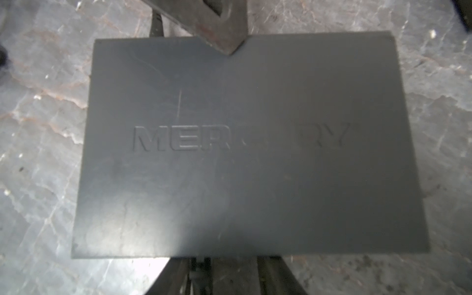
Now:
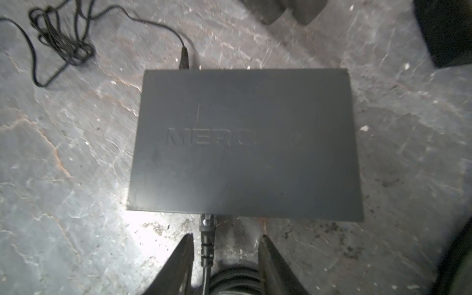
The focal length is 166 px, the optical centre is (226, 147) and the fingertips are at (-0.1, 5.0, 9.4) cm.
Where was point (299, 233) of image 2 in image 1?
[323, 277]
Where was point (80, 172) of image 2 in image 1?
[1, 238]
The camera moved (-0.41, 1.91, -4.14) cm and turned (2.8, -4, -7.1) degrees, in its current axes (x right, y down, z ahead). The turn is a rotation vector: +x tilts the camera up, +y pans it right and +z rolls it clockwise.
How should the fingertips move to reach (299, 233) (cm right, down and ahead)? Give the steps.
Match in image 1: (323, 277)
Lens distortion: small
With the camera's turn undone = (323, 277) rotated by (-2.8, 4, 7.1) degrees = (325, 310)
Shift in y = 310 − 233 = 77 px
Pixels from centre = 310 − 147 = 163 px
Depth = (focal length × move down − pixels from centre × move ahead) ÷ shift = (166 × 1.91 − 163 × (-4.14)) ÷ 77 = (317.06 − (-674.82)) ÷ 77 = 991.88 ÷ 77 = 12.9 cm
Right of the camera ≈ 5.8 cm
Down from the camera ≈ 6.2 cm
From the fingertips = (right, down, depth) − fingertips = (5.8, 6.2, 12.9) − (-0.1, 5.0, 9.4) = (5.9, 1.2, 3.5) cm
Between the fingers? no
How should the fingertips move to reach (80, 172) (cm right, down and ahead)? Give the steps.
Match in image 1: (1, 238)
Lens distortion: small
With the camera's turn undone = (1, 238) rotated by (-2.8, 4, 7.1) degrees = (18, 214)
Shift in x = 18 − 80 = -62 px
Pixels from centre = 18 − 226 = -208 px
Depth = (focal length × move right − pixels from centre × move ahead) ÷ shift = (166 × (-0.41) − (-208) × (-4.14)) ÷ (-62) = (-68.06 − 861.12) ÷ (-62) = -929.18 ÷ (-62) = 15.0 cm
Right of the camera ≈ -13.2 cm
Down from the camera ≈ 2.1 cm
From the fingertips = (right, down, depth) − fingertips = (-13.2, 2.1, 15.0) − (-0.1, 5.0, 9.4) = (-13.1, -2.9, 5.6) cm
Between the fingers? no
